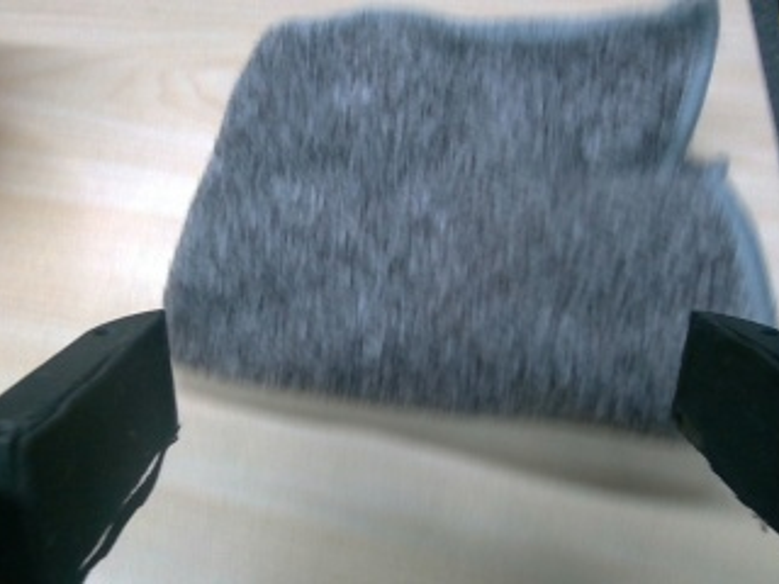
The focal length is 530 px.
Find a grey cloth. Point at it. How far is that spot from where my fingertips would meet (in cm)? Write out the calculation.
Where the fingertips would meet: pixel (418, 322), depth ≈ 11.2 cm
Grey cloth: pixel (461, 239), depth ≈ 13.5 cm
Forward = object depth − fingertip depth = 13.5 − 11.2 = 2.3 cm
Right of the fingertips ≈ 1.3 cm
Down from the fingertips ≈ -2.0 cm
Distance = √(forward² + right² + down²) = √(2.3² + 1.3² + (-2.0)²) = 3.3 cm
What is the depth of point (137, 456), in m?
0.073
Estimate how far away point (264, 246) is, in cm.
14.3
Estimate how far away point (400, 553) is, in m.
0.121
